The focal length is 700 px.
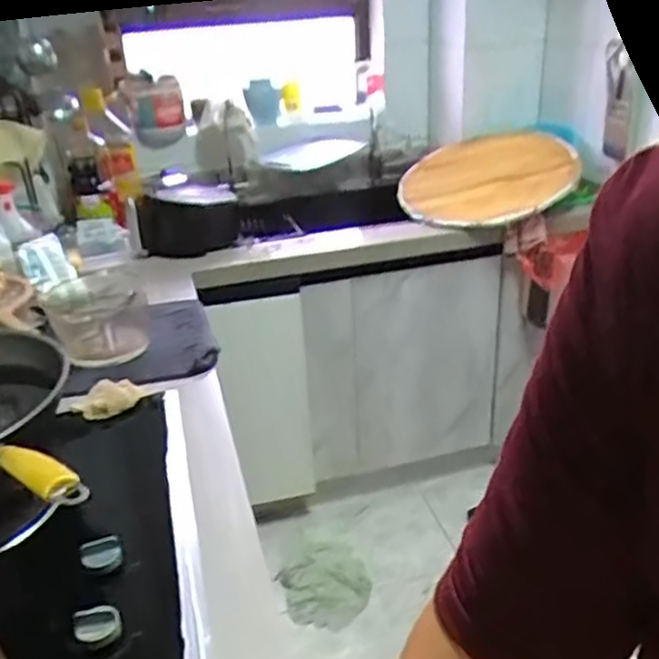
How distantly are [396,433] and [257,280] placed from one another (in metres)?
0.643

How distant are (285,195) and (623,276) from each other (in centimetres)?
181.1

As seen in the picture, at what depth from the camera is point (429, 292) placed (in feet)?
5.983

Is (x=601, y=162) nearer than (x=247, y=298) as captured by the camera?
No

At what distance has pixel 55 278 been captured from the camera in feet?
4.640

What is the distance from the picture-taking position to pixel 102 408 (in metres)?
1.004

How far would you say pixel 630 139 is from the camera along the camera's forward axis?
70.93 inches

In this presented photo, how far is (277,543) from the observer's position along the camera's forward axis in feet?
5.985

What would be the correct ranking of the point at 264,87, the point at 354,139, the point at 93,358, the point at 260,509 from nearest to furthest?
the point at 93,358 → the point at 260,509 → the point at 264,87 → the point at 354,139

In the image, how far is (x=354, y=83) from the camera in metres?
2.353

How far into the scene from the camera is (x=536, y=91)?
1.993 meters

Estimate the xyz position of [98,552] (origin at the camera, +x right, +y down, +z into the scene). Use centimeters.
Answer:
(-24.5, 23.6, 74.0)

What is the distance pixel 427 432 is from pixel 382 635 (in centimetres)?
58.6

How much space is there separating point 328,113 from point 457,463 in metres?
1.213

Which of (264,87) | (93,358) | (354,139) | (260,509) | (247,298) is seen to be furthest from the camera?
(354,139)

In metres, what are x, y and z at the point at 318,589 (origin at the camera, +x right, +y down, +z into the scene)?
(-0.028, 0.635, 1.706)

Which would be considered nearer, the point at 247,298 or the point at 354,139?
the point at 247,298

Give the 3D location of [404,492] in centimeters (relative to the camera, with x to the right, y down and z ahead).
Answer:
(21.6, 46.9, 201.2)

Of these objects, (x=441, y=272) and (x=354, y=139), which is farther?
(x=354, y=139)

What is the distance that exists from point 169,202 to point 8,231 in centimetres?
36.6

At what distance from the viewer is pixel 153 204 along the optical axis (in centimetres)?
154.4

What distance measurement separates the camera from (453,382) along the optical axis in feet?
6.482

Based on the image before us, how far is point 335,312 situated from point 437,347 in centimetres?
37.3
